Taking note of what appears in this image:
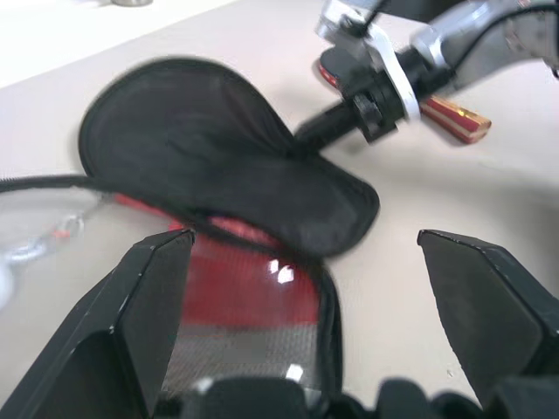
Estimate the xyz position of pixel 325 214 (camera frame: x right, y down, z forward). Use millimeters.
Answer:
(36, 1, 271)

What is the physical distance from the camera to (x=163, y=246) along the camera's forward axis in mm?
81

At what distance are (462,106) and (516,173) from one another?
0.442ft

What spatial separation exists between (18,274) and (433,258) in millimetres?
254

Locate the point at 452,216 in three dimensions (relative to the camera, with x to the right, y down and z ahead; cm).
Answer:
(14.9, 0.2, 29.6)

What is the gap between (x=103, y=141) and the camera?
30.3 cm

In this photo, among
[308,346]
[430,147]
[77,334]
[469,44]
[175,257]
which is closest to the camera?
[77,334]

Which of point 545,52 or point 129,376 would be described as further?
point 545,52

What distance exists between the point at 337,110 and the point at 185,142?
0.14 m

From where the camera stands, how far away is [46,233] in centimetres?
24.9

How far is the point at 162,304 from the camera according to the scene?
0.08 m

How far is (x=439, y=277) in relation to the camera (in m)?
0.09

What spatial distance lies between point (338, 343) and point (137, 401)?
0.16 meters

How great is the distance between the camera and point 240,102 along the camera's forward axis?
1.113 ft

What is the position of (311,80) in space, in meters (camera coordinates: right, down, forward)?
(0.042, -0.178, 0.458)

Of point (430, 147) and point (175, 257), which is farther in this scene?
point (430, 147)

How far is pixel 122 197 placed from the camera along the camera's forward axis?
10.66 inches

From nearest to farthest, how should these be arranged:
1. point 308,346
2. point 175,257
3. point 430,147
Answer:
point 175,257
point 308,346
point 430,147

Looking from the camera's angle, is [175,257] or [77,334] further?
[175,257]

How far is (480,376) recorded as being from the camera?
74 millimetres

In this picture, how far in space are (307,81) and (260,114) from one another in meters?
0.15

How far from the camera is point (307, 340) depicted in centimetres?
20.7

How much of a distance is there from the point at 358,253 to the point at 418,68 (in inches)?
6.19
